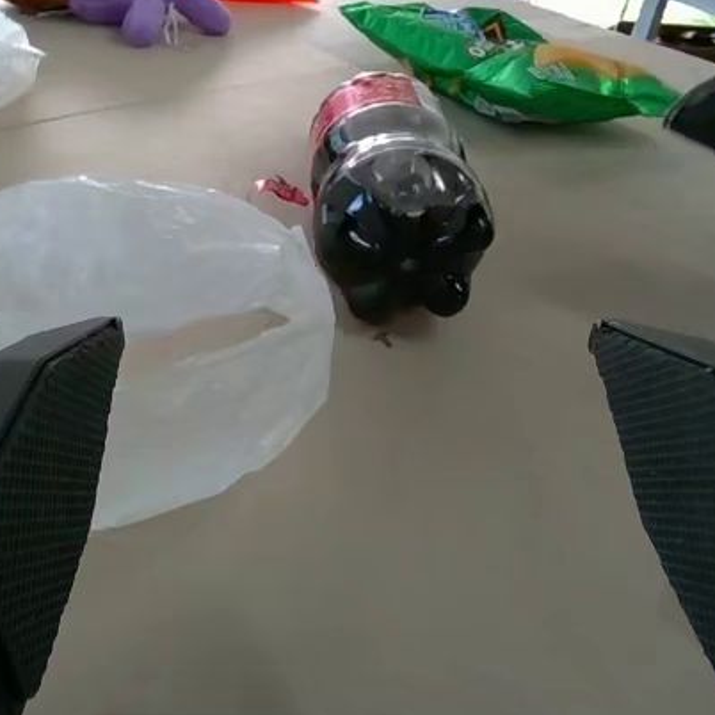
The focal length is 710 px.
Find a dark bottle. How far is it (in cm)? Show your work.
Position in the image: (402, 214)
Edges: (316, 203), (482, 187)
Apparent span = sqrt((482 - 316)**2 + (203 - 187)**2) = 167 px
Real span ~ 5.6 cm
Depth = focal length * real span / apparent span = 710 * 5.6 / 167 = 23.8 cm
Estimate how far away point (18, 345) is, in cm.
8.2
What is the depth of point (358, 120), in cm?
27.4
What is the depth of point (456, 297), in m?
0.241
